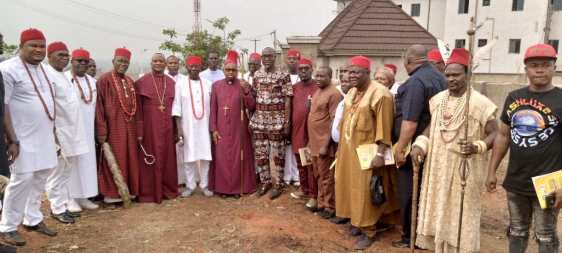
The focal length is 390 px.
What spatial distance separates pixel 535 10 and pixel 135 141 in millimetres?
29798

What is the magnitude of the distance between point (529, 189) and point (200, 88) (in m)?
4.38

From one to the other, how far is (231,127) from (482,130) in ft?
11.6

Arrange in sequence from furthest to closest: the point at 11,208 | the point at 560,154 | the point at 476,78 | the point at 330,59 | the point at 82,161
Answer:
the point at 476,78
the point at 330,59
the point at 82,161
the point at 11,208
the point at 560,154

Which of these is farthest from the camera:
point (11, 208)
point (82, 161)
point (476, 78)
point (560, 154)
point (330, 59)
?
point (476, 78)

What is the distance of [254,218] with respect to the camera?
4988mm

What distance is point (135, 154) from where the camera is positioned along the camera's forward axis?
18.0ft

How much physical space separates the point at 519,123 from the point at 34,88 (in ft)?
15.1

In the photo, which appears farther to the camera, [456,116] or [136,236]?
[136,236]

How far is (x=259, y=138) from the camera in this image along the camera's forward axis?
5828mm

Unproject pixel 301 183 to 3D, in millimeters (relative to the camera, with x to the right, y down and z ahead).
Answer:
(308, 855, 5863)

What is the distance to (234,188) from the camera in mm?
5969

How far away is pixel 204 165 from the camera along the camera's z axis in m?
6.00

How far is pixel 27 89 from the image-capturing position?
159 inches

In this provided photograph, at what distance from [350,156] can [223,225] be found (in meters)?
1.79

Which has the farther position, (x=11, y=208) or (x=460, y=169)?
(x=11, y=208)

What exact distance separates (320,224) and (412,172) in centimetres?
146

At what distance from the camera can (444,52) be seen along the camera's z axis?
365 cm

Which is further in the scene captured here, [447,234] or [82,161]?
[82,161]

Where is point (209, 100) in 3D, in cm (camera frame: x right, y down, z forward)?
(-109, -40, 600)

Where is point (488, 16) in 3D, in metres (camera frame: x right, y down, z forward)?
(14.89, -7.89, 28.11)

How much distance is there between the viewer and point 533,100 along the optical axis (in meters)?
3.05

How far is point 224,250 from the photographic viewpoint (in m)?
4.12
